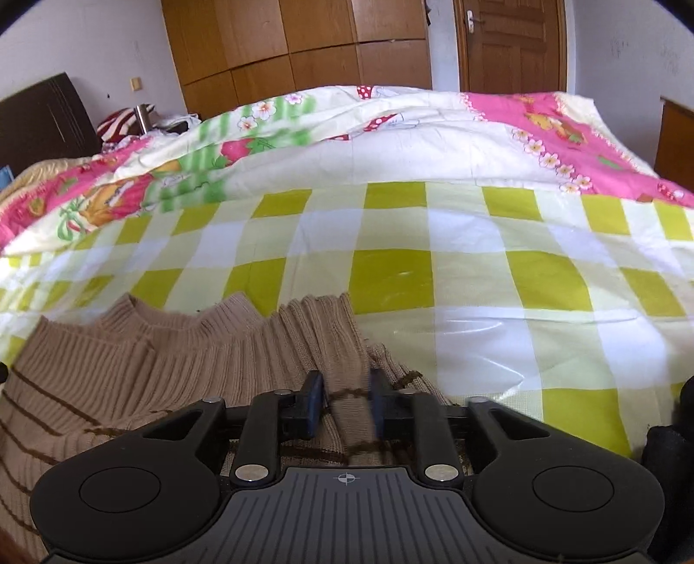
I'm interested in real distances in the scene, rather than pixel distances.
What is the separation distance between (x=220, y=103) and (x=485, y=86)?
1.906 meters

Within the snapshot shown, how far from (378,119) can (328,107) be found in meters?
0.283

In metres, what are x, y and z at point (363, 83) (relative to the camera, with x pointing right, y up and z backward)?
(0.100, 1.293, -1.625)

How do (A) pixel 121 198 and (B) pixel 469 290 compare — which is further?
(A) pixel 121 198

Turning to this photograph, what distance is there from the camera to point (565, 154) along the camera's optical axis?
0.288 metres

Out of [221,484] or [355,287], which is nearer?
[221,484]

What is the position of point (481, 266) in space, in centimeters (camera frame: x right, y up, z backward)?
(9.2, 2.4, -20.8)

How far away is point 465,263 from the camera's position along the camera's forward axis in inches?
8.36

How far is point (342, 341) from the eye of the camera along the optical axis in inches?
5.94

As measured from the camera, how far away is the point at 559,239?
224 millimetres

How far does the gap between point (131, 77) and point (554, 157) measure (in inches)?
83.67

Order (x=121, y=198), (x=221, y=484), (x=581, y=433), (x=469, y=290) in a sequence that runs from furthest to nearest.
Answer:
(x=121, y=198) → (x=469, y=290) → (x=581, y=433) → (x=221, y=484)

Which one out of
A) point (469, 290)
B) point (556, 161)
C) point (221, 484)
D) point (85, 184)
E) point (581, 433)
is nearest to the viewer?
point (221, 484)

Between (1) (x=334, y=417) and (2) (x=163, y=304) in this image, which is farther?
(2) (x=163, y=304)

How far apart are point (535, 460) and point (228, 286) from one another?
243mm

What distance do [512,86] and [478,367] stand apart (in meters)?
2.627

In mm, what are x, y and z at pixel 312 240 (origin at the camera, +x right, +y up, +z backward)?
(-28, 49, -258)

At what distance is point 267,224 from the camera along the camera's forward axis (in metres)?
0.288

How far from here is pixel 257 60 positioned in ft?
5.073

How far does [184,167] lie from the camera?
521mm

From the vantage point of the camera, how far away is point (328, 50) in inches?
58.30

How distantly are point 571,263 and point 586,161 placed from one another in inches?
7.53

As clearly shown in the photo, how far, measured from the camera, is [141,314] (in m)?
0.208
